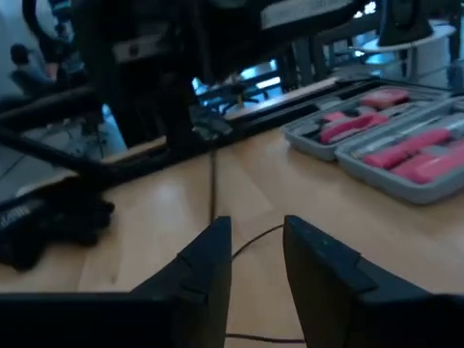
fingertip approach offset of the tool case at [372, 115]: 33 cm
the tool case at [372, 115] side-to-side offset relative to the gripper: right 19 cm
